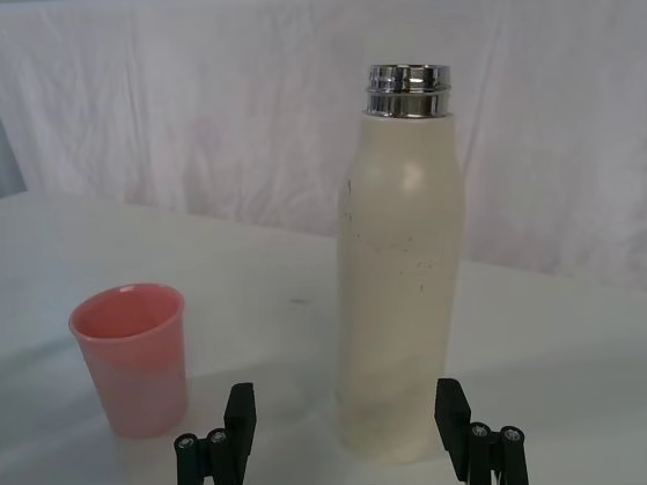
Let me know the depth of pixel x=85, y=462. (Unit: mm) ~277 mm.
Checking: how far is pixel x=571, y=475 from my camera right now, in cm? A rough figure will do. ~26 cm.
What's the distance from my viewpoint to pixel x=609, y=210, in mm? ~512 mm.
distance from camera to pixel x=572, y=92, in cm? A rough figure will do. ~49 cm.
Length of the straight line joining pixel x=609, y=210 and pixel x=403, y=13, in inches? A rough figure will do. ~13 in.
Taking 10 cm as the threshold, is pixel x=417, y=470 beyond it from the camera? Yes.
